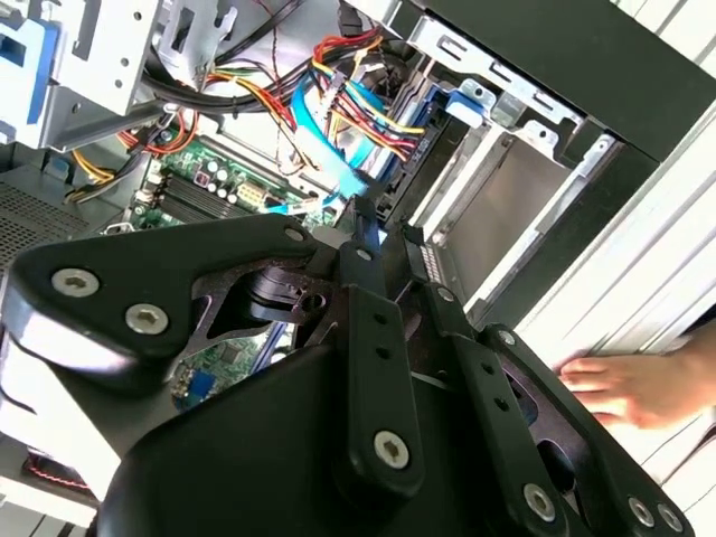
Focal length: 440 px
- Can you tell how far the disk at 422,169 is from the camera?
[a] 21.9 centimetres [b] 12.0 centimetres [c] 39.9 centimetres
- a
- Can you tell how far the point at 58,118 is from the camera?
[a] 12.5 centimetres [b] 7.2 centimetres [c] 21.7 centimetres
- c
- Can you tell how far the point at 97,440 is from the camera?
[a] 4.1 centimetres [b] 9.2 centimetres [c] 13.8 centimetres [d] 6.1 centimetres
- d
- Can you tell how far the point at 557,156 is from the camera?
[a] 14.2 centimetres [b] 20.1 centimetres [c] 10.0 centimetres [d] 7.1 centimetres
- b
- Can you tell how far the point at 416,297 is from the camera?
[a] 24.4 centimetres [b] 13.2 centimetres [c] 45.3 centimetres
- b
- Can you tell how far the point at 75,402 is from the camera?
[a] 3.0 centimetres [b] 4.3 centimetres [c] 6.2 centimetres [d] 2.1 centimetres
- c
